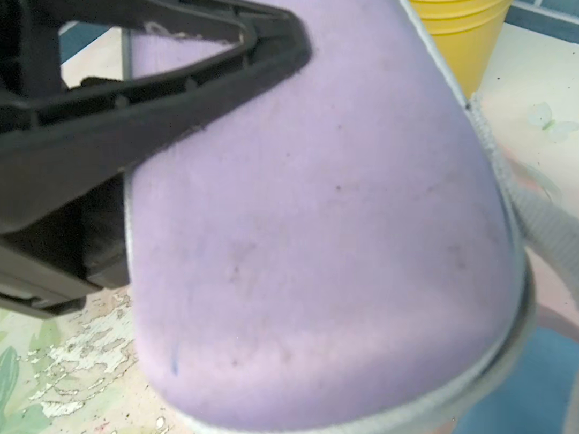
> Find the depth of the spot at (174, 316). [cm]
Approximately 6.8 centimeters.
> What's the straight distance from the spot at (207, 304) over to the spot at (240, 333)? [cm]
Approximately 0.9 centimeters.
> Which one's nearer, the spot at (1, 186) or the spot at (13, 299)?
The spot at (1, 186).
